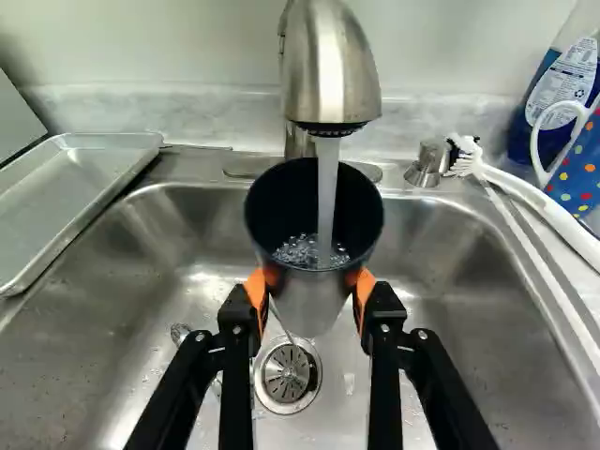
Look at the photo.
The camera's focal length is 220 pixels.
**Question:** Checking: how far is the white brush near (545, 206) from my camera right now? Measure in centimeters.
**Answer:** Approximately 29.0 centimeters.

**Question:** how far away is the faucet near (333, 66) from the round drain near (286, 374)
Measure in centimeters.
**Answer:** ~41.6 centimeters

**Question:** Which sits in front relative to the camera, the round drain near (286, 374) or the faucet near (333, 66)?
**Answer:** It looks like the faucet is nearer.

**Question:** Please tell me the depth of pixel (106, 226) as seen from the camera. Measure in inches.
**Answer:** About 12.1 inches.

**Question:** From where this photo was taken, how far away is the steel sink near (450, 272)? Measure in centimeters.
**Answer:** Approximately 36.4 centimeters.

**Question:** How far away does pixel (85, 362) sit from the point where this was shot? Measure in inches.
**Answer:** The depth is 11.5 inches.

